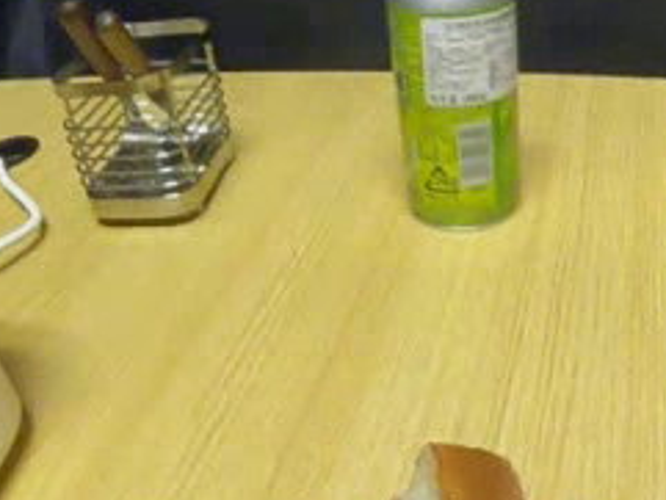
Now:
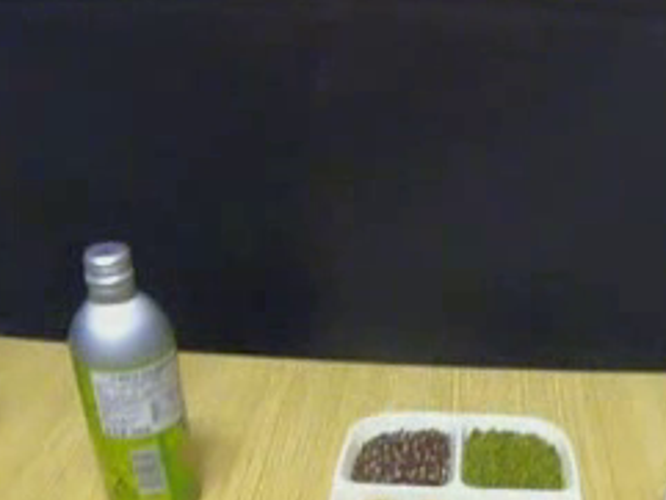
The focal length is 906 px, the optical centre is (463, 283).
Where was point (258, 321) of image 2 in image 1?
[538, 63]
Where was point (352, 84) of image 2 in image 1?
out of view
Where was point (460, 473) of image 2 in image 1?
out of view
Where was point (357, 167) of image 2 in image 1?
out of view
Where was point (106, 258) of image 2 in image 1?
out of view
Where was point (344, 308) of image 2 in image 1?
[637, 43]
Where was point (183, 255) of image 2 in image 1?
out of view
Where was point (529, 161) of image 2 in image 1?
out of view
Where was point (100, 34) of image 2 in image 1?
out of view
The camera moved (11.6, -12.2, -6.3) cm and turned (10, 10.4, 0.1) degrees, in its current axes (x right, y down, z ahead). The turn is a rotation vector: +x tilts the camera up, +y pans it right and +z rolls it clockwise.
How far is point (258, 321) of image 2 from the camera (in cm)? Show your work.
In image 1: (538, 63)
Lens distortion: too large to triangulate
Depth by eye ≈ 82.9 cm
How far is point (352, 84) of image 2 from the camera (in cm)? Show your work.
In image 1: out of view, so can't triangulate
Depth by eye ≈ 70.8 cm
